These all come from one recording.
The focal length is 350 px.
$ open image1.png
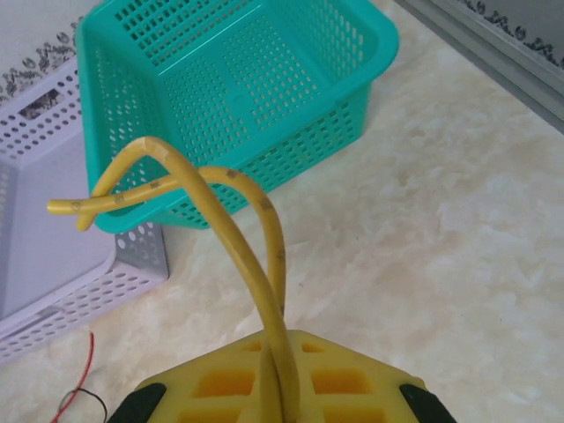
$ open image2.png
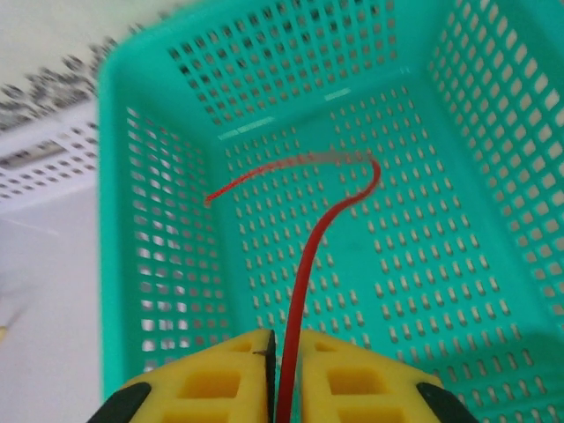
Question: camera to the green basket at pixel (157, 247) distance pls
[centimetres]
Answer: The depth is 21.6 cm.

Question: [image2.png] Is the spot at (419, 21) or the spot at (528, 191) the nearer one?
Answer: It's the spot at (528, 191).

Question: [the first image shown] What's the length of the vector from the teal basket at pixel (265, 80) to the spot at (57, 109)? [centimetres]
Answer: Close to 30.9 cm.

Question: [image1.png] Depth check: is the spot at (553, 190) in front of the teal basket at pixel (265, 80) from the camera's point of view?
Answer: yes

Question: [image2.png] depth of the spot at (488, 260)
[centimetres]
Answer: It's roughly 22.9 cm from the lens.

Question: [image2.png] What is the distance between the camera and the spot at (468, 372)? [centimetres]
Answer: 21.4 cm or so.

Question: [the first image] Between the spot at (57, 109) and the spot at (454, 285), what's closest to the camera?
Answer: Looks like the spot at (454, 285).

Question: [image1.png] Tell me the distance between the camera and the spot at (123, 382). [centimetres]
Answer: Maybe 31.9 cm.

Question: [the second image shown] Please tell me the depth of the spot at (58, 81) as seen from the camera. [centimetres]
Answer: Approximately 27.8 cm.

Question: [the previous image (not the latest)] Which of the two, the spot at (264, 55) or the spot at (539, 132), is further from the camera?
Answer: The spot at (264, 55) is deeper.

